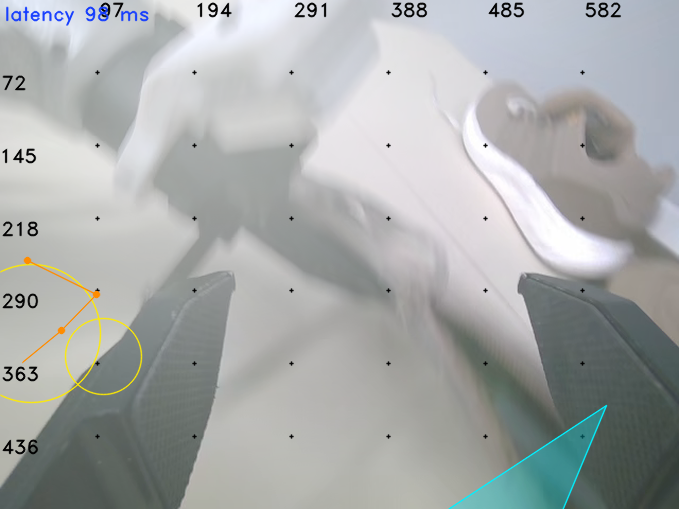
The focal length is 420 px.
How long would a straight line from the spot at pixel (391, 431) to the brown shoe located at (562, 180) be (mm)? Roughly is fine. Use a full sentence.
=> Measured point to point, the spot at pixel (391, 431) and the brown shoe located at (562, 180) are 282 mm apart.
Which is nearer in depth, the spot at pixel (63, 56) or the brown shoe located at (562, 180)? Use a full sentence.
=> For the spot at pixel (63, 56) versus the brown shoe located at (562, 180), closer to the camera is the spot at pixel (63, 56).
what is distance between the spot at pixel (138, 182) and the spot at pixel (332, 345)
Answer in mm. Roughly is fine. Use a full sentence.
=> The actual distance between the spot at pixel (138, 182) and the spot at pixel (332, 345) is close to 129 mm.
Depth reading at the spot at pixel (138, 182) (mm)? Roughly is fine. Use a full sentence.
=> The z-distance from the camera to the spot at pixel (138, 182) is 134 mm.
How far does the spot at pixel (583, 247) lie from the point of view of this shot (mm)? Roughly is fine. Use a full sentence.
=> The distance between the lens and the spot at pixel (583, 247) is 352 mm.
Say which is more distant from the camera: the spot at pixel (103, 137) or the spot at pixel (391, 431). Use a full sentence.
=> In terms of distance to the camera, between the spot at pixel (103, 137) and the spot at pixel (391, 431) the larger belongs to the spot at pixel (391, 431).
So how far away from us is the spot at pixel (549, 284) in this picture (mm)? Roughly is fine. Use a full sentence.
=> The spot at pixel (549, 284) sits 91 mm from the camera.
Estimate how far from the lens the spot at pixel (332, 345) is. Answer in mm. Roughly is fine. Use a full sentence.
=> The spot at pixel (332, 345) sits 222 mm from the camera.
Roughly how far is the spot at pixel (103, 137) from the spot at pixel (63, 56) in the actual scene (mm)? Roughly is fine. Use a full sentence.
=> The direct distance between the spot at pixel (103, 137) and the spot at pixel (63, 56) works out to 26 mm.
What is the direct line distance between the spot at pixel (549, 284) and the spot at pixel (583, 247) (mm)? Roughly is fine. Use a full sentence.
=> Between the spot at pixel (549, 284) and the spot at pixel (583, 247), the distance is 308 mm.
